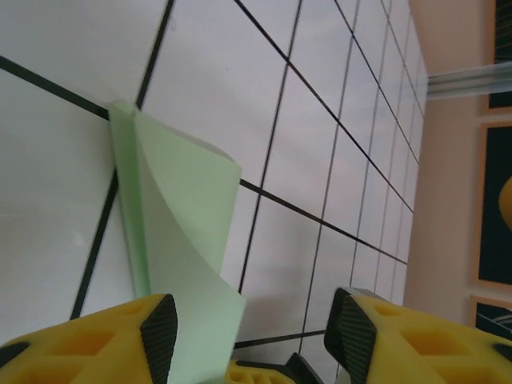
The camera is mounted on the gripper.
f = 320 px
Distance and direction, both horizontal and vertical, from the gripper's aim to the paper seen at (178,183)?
Left 4.0 centimetres / up 0.7 centimetres
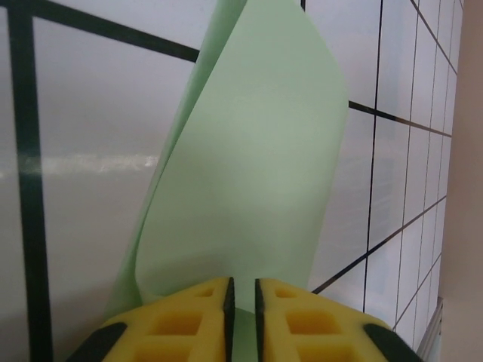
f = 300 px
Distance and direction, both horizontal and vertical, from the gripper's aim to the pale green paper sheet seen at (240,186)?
Left 0.1 centimetres / up 2.5 centimetres
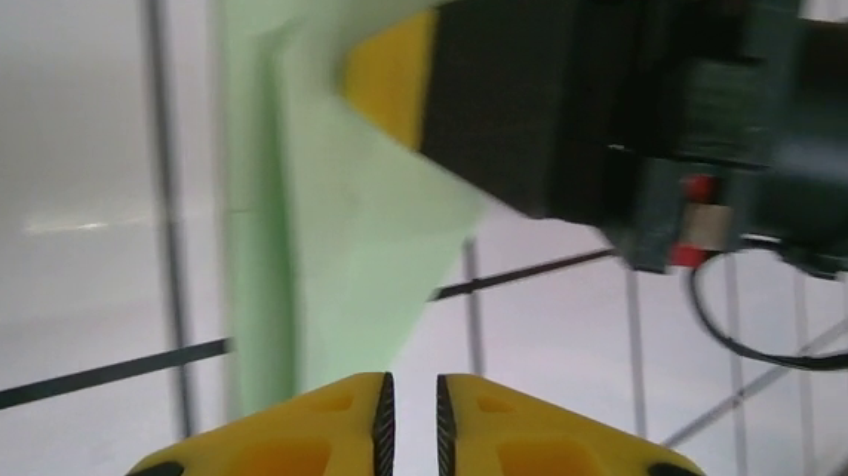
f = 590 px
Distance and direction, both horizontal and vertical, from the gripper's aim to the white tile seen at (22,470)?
Left 8.4 centimetres / down 3.7 centimetres
